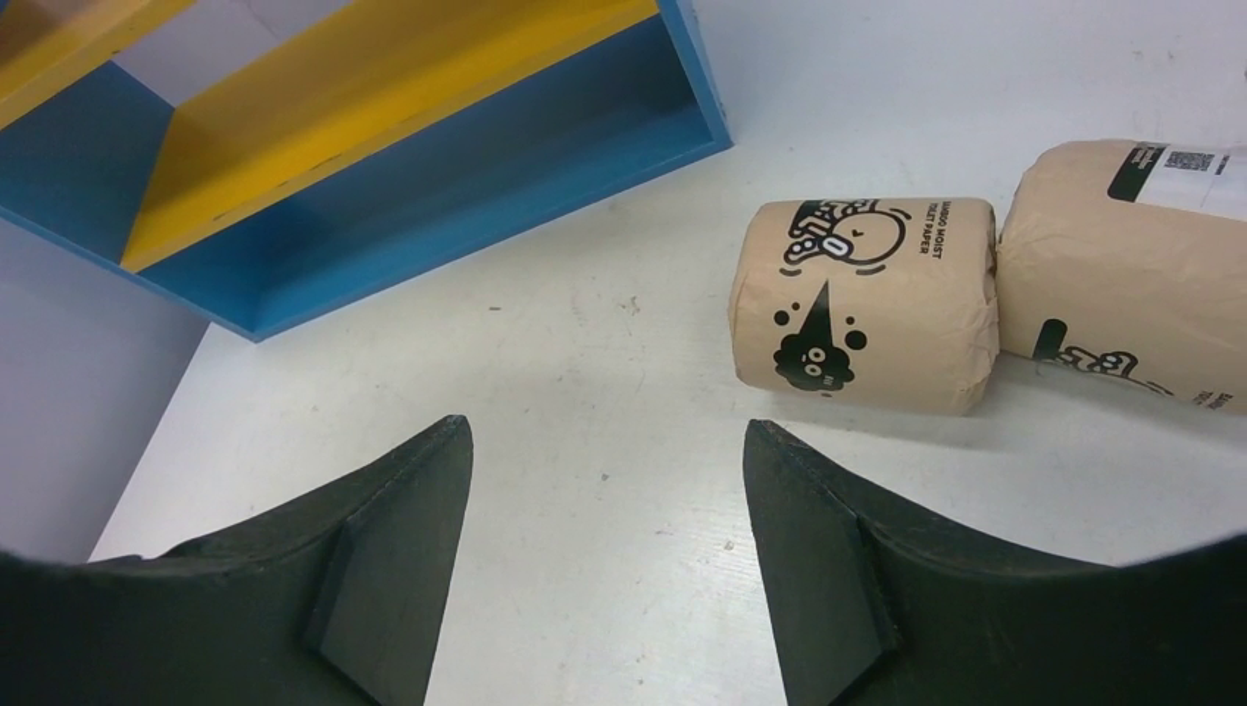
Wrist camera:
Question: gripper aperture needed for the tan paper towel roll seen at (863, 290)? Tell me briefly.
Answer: I'd put it at 118 mm.

